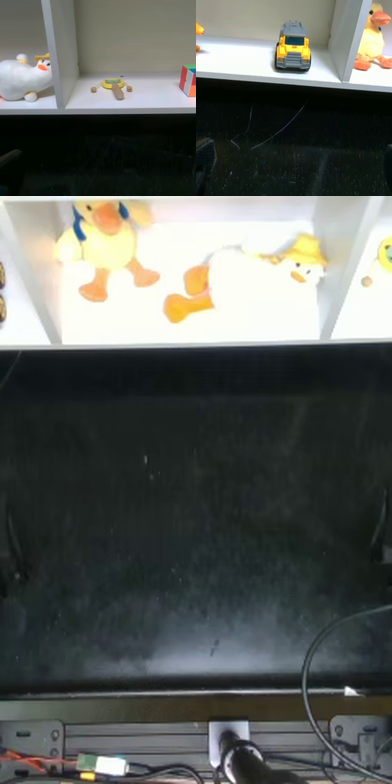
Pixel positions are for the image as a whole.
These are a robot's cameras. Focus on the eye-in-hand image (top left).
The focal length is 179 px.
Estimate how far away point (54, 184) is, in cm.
28.2
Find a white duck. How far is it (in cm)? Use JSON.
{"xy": [18, 80], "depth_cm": 32.4}
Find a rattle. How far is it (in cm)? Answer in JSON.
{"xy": [113, 86], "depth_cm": 38.4}
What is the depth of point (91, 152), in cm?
34.0
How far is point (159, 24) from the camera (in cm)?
42.9
